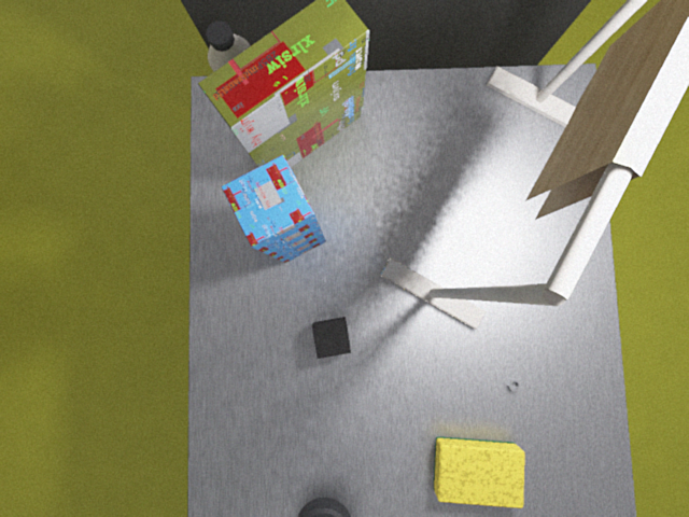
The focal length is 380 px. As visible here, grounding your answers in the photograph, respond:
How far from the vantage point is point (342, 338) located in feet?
1.69

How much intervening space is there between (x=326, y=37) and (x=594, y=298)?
1.678ft

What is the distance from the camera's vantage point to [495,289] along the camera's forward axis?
30.4 cm

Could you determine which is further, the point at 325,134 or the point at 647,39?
the point at 325,134

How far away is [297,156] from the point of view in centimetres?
56.4

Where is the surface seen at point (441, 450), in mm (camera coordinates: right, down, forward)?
(131, 259, 514)

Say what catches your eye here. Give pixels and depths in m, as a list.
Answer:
- block (331, 337): 0.515 m
- box (295, 83): 0.394 m
- sponge (479, 472): 0.511 m

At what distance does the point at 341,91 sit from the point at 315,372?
38.5cm

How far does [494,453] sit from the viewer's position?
0.51 meters

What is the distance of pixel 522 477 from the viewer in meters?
0.51

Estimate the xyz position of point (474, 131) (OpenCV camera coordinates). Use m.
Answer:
(0.200, -0.195, 0.586)

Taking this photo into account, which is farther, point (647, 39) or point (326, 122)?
point (326, 122)

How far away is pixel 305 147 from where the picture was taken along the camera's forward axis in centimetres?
55.1

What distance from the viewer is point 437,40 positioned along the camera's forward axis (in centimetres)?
70.5

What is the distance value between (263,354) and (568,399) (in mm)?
447

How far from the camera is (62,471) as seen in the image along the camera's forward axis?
3.725 feet

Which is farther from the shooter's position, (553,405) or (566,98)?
(566,98)

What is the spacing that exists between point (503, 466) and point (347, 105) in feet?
1.75
